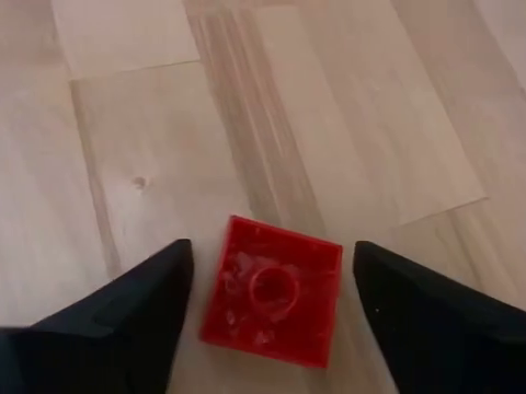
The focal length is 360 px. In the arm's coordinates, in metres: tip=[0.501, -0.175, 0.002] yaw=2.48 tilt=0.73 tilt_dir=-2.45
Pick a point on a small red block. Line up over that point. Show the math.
Small red block: at (272, 292)
Where the gripper would land: (272, 262)
Error right in the picture ≈ -0.006 m
Error up in the picture ≈ -0.011 m
Picture right, in the arm's axes = (cos(yaw), sin(yaw)) = (cos(2.48), sin(2.48)) = (-0.789, 0.614)
Picture up, in the arm's axes = (-sin(yaw), cos(yaw)) = (-0.614, -0.789)
Move = error right · picture right + error up · picture up = -0.006 · (-0.789, 0.614) + (-0.011) · (-0.614, -0.789) = (0.011, 0.005) m
New position = tip + move = (0.501, -0.175) + (0.011, 0.005) = (0.512, -0.170) m
Length of the move = √(0.011² + 0.005²) = 0.012 m
Already lined up (within 0.02 m)? 0.012 < 0.02, so yes
